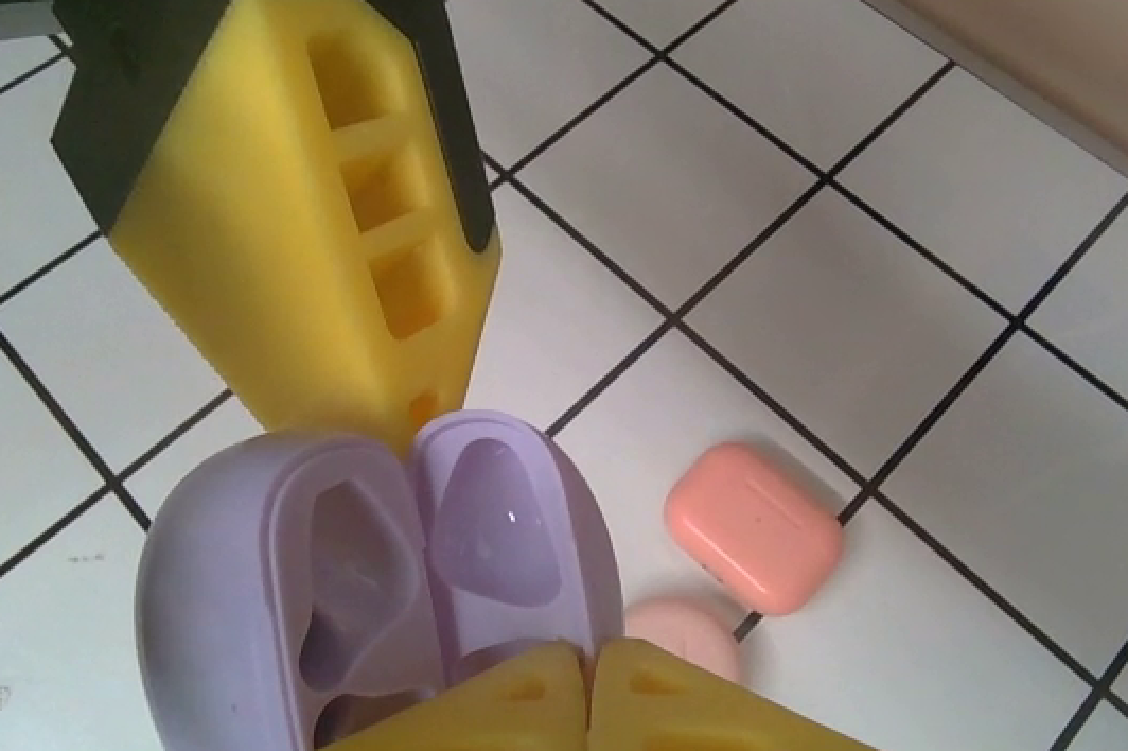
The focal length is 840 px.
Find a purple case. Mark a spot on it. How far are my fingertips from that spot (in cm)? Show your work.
Where the fingertips would meet: at (588, 693), depth ≈ 9.3 cm
Purple case: at (323, 586), depth ≈ 8.4 cm
Forward = object depth − fingertip depth = 8.4 − 9.3 = -0.9 cm
Right of the fingertips ≈ -2.7 cm
Down from the fingertips ≈ -1.4 cm
Distance = √(forward² + right² + down²) = √((-0.9)² + (-2.7)² + (-1.4)²) = 3.2 cm
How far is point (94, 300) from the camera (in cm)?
34.1
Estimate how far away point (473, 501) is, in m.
0.09
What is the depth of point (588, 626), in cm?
8.8
